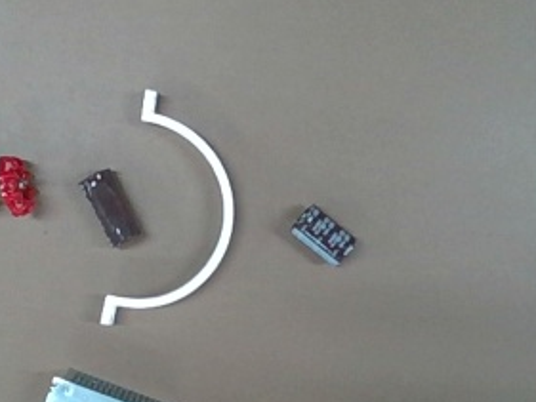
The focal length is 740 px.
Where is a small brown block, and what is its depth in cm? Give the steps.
Location: (109, 210)
Edge pixels: (95, 174), (129, 238)
Span in pixels = sqrt((129 - 95)^2 + (238 - 174)^2) = 72 px
Physical span ≈ 6.0 cm
Depth = focal length * physical span / span in pixels = 740 * 6.0 / 72 = 61.7 cm
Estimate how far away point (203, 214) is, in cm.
63.1
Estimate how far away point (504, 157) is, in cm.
61.1
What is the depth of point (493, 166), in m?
0.61
